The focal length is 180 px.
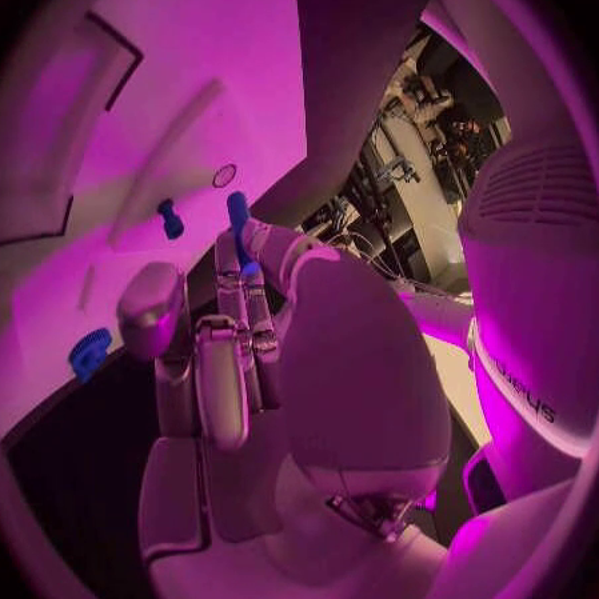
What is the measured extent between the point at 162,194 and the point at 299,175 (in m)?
0.21

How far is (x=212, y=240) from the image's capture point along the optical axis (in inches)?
8.80

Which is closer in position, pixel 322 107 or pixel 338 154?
pixel 322 107

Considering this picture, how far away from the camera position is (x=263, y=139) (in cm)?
12.7

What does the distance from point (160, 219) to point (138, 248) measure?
0.03m

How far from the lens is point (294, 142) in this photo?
16.3 cm

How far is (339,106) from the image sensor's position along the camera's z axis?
5.92 inches

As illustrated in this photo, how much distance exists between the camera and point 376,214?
56.8 cm

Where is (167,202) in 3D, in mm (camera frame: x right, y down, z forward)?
(-91, -55, 97)

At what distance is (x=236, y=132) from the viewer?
10.1 cm

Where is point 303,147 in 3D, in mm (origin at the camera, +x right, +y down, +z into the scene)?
(6, -145, 186)

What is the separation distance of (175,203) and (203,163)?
3.2cm

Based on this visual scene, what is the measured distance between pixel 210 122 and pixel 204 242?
0.15 meters

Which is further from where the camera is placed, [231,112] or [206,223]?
[206,223]

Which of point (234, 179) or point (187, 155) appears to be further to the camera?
point (234, 179)

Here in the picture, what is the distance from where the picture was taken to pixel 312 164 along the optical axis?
0.25 metres

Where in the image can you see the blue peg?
[238, 214]

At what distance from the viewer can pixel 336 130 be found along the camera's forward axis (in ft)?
0.65
